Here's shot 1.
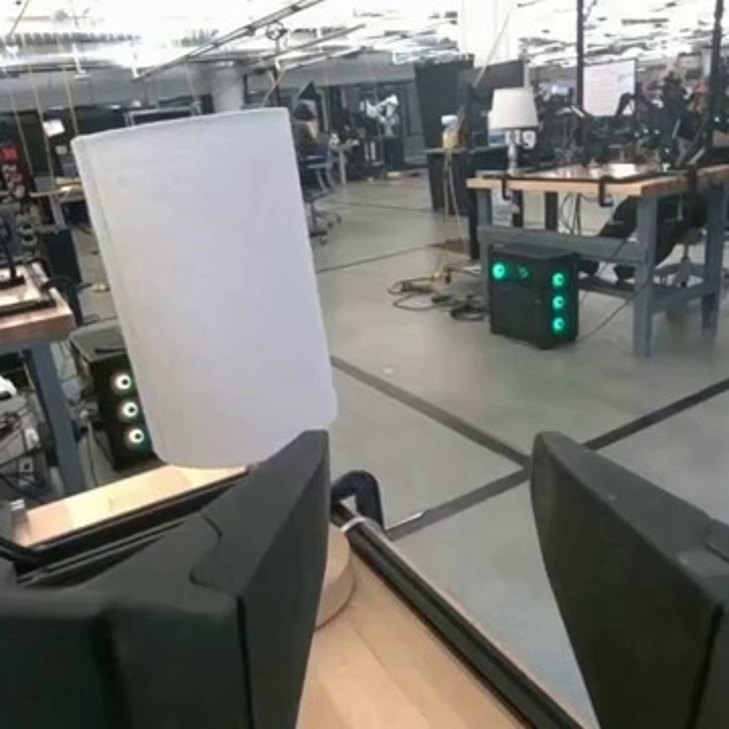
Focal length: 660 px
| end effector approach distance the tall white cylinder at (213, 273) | 36.8 cm. |
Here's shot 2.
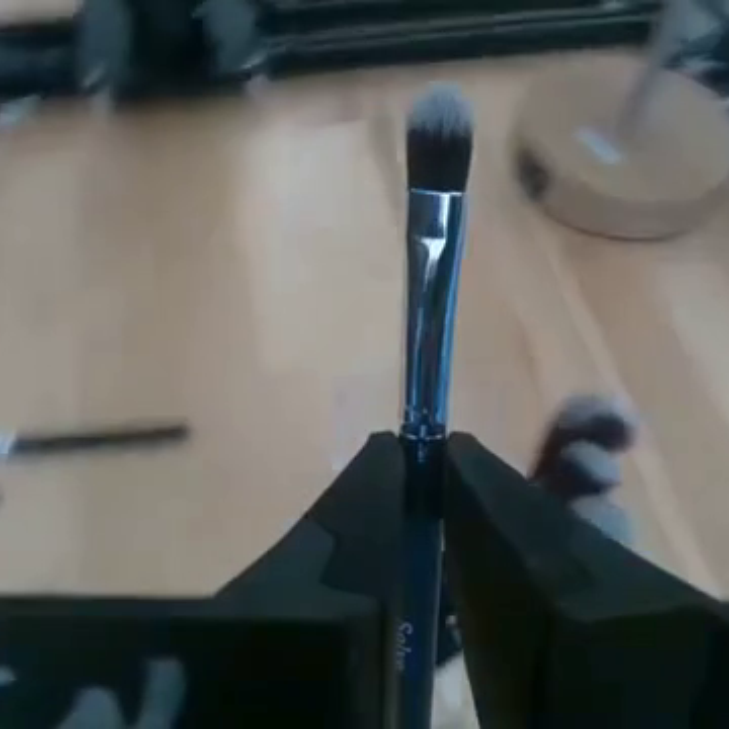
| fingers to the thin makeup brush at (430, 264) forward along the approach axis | 0.9 cm. |
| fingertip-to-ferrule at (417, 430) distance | 0.9 cm. |
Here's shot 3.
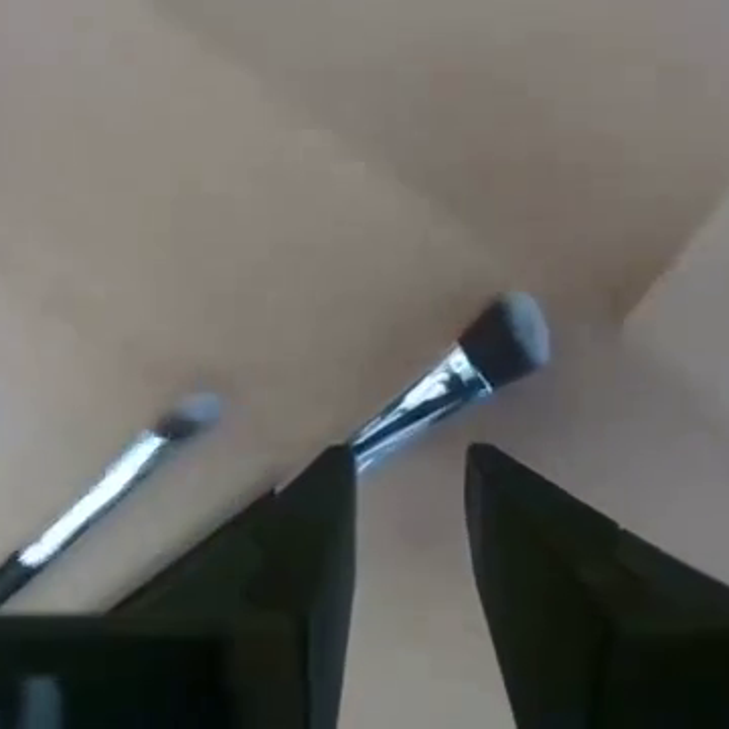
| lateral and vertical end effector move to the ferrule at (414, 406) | 0.1 cm left / 0.1 cm up. |
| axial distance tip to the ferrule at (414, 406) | 2.6 cm. |
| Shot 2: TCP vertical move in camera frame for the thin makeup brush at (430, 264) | Up. |
